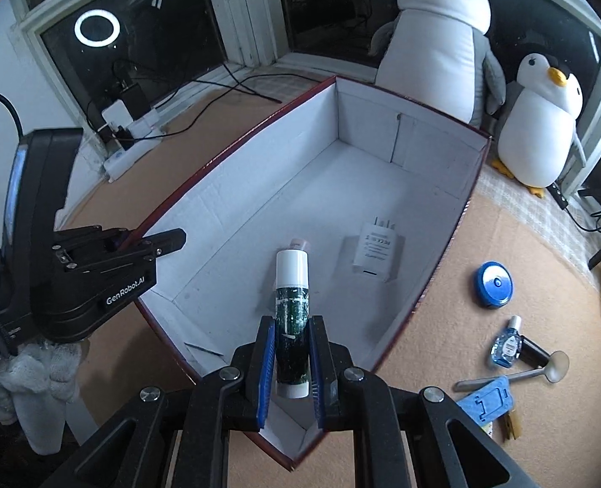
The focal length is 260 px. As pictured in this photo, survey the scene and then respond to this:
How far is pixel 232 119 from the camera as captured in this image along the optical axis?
40.8cm

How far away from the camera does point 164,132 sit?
0.421 meters

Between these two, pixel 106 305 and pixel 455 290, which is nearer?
pixel 106 305

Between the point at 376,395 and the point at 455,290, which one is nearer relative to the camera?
the point at 376,395

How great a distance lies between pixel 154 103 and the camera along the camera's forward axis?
0.440m

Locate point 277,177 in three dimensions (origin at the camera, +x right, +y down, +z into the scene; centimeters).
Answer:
(-2.6, -7.6, 28.8)

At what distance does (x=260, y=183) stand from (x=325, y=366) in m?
0.222

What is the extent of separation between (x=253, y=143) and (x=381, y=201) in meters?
0.155

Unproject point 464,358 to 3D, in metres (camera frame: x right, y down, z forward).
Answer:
(0.156, 0.105, 0.191)

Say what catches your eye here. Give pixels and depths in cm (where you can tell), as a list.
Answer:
- white cap (292,268): 12.2 cm
- spoon (543,371)
- blue clip (488,402): 15.3 cm
- blue round tin (495,284): 21.0 cm
- small blue bottle (507,343): 17.6 cm
- white charger plug (376,250): 22.9 cm

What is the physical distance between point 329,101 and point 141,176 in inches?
12.35

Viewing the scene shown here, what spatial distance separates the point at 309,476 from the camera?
0.507 feet

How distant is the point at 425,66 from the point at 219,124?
340 millimetres

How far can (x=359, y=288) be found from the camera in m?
0.237

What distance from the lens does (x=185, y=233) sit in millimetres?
210

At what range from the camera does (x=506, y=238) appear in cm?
24.7

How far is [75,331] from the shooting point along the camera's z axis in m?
0.085

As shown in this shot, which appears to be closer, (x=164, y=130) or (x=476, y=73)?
(x=476, y=73)
